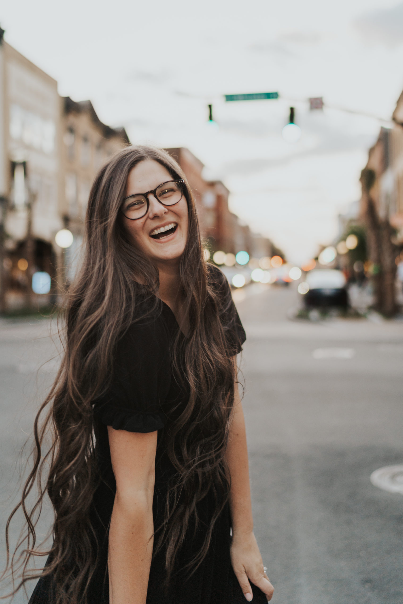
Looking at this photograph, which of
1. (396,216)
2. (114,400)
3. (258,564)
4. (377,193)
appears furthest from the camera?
(377,193)

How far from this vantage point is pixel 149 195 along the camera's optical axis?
1.74 meters

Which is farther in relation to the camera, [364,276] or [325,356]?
[364,276]

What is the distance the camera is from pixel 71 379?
1.56 metres

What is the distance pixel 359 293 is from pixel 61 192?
69.3 feet

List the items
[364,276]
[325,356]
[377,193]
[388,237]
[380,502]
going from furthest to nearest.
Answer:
[377,193]
[364,276]
[388,237]
[325,356]
[380,502]

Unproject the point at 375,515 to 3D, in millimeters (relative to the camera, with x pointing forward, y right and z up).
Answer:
(3926, 1184, -1455)

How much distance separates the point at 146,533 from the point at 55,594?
1.16 feet

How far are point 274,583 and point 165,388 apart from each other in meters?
2.06

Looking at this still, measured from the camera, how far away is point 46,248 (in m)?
38.0

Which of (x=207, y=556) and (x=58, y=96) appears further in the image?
(x=58, y=96)

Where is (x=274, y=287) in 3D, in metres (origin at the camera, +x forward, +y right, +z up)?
(70.62, 8.93, 1.75)

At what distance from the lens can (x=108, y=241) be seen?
1654 mm

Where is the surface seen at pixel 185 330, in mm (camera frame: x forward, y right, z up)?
(1771, -48, -88)

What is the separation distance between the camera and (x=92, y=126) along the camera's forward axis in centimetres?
4203

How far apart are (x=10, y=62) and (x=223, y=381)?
32.9 metres

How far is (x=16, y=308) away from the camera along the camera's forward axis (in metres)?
23.2

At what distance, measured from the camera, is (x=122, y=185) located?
1.69m

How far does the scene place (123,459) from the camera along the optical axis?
152 centimetres

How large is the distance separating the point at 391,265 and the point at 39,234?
70.7 ft

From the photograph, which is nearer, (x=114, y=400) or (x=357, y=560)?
(x=114, y=400)

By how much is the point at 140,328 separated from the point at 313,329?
16.1m

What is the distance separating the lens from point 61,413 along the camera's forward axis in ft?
5.45
